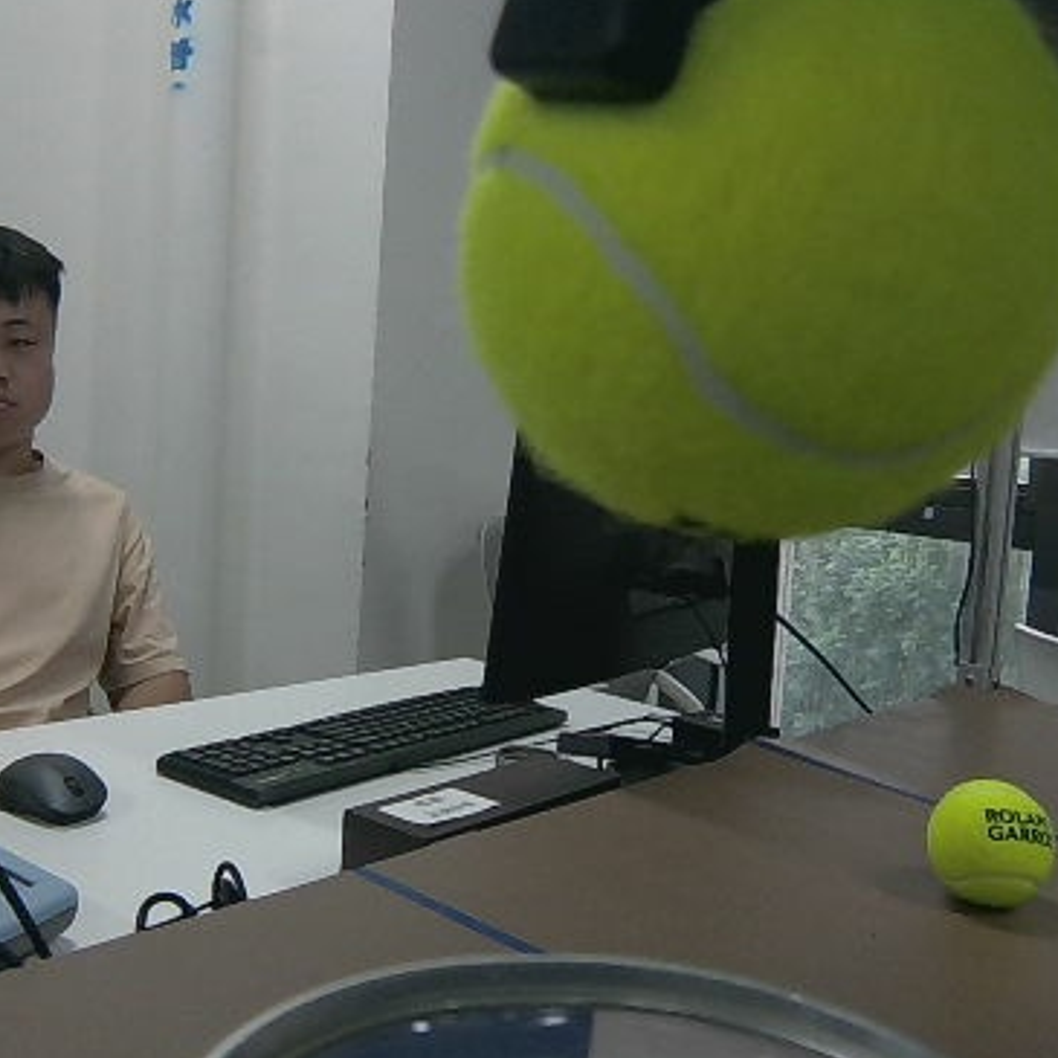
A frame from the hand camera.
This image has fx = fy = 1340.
Query: Where in 3D space is the ball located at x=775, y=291, relative to the camera? Use the camera axes x right, y down, z forward and give the answer in millimetres.
Result: (23, -22, 126)
